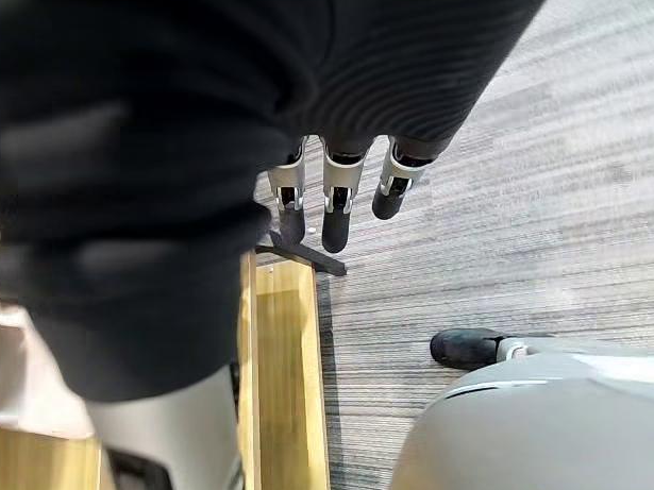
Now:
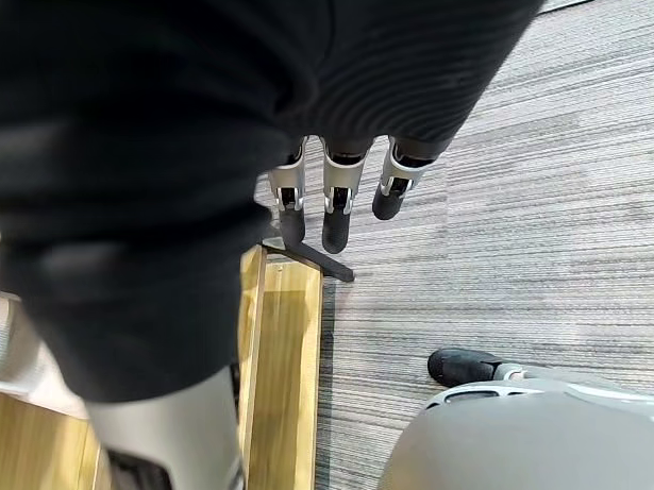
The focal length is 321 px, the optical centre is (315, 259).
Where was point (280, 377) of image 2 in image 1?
[283, 379]
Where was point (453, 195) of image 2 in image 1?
[435, 177]
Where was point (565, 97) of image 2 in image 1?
[534, 69]
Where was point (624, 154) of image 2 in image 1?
[599, 118]
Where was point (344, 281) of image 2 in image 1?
[336, 275]
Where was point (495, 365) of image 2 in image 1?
[497, 340]
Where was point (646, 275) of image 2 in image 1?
[633, 233]
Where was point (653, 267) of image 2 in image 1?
[640, 223]
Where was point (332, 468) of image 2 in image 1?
[346, 465]
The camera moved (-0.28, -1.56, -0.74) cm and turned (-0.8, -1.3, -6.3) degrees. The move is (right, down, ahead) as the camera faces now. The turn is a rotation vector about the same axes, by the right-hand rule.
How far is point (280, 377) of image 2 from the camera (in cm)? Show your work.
Match in image 1: (283, 379)
Lens distortion: small
With the camera's turn undone = (283, 379) rotated by (0.8, 1.3, 6.3) degrees = (278, 370)
Shift in y = 370 - 377 = -7 px, too small to triangulate
Depth ≈ 55.0 cm
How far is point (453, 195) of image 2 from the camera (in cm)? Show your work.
Match in image 1: (435, 177)
Lens distortion: small
With the camera's turn undone = (435, 177) rotated by (0.8, 1.3, 6.3) degrees = (452, 186)
Shift in y = 186 - 195 = -9 px, too small to triangulate
Depth ≈ 57.0 cm
